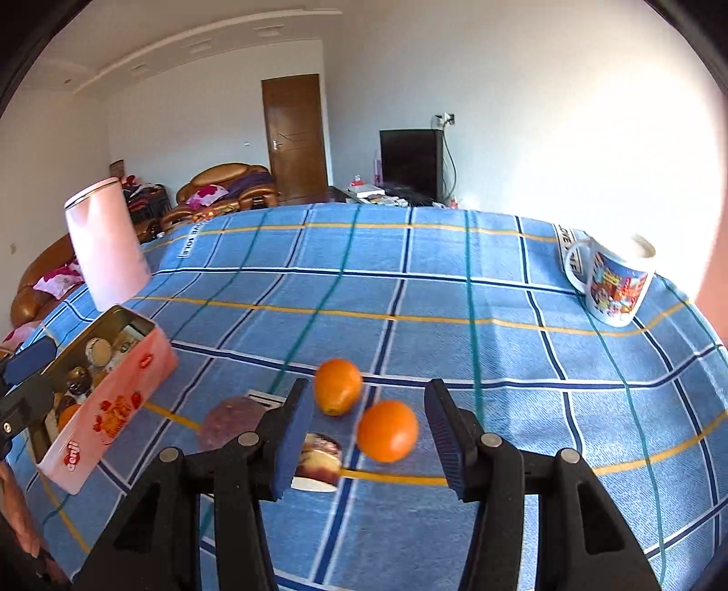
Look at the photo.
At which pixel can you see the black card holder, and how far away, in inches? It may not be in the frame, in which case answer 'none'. none
